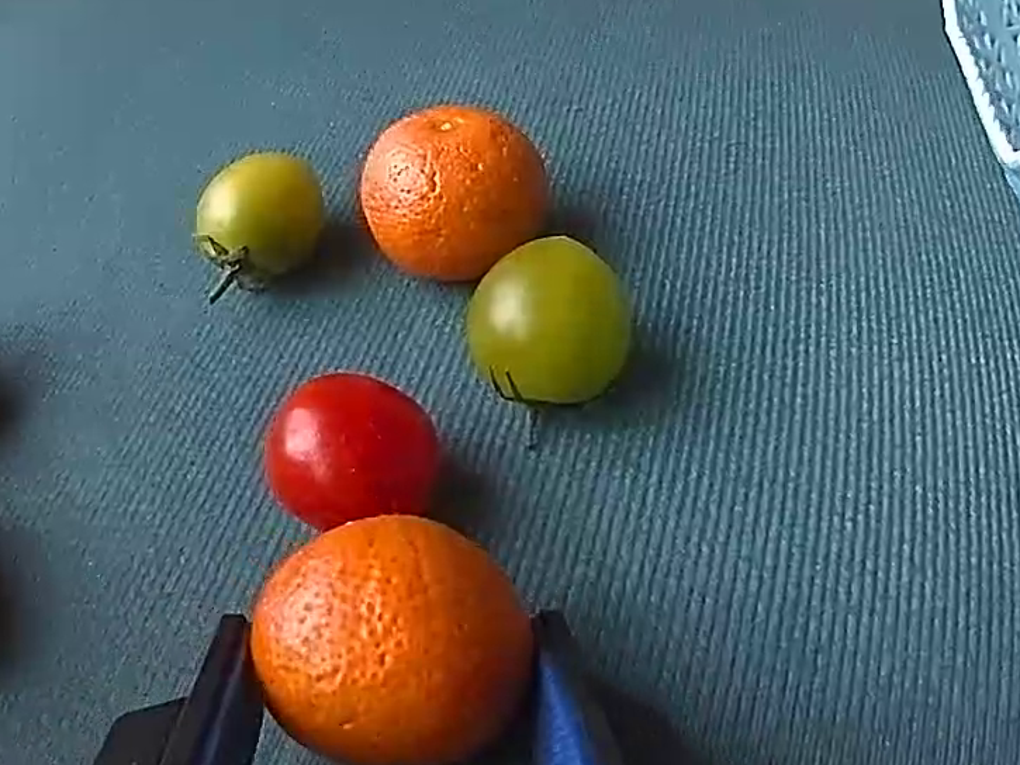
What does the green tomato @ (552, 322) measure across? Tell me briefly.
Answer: Around 2.9 centimetres across.
